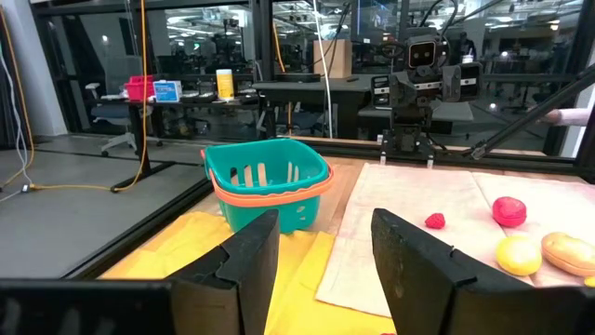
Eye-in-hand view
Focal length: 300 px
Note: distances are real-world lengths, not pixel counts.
> What's the as-the-crow-flies distance from point (53, 98) to point (531, 50)?
About 5.7m
> camera distance: point (168, 49) less than point (223, 88)?
No
> I want to know how far point (553, 182) is from point (223, 88).
About 2.0m
> Give the depth of point (53, 98) relative to the camera.
About 3.9m
> Tell me the distance from the camera to point (50, 142).
About 3.9m
> Give the depth of point (293, 78) relative to the camera.
About 1.2m
